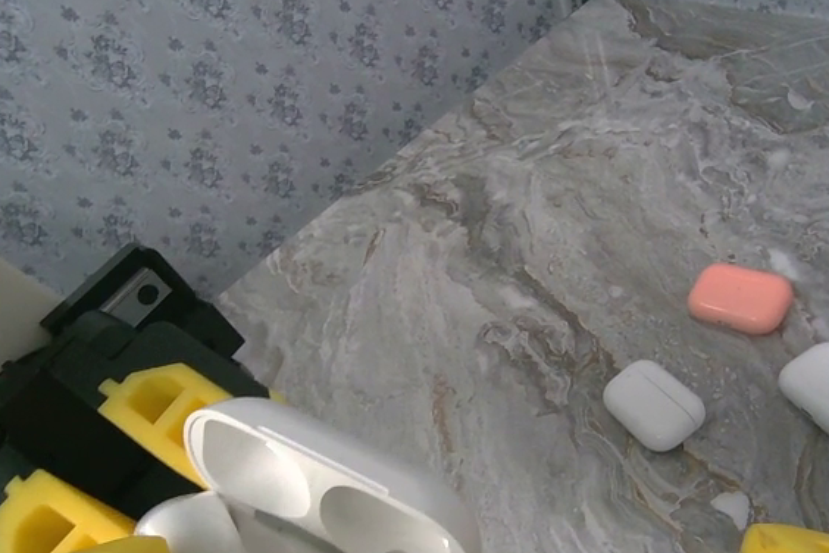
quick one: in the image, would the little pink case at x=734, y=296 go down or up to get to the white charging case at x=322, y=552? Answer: down
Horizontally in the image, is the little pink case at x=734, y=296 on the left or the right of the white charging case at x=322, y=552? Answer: right
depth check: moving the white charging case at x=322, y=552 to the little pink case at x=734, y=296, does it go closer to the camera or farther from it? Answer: farther
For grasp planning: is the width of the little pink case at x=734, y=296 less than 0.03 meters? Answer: no
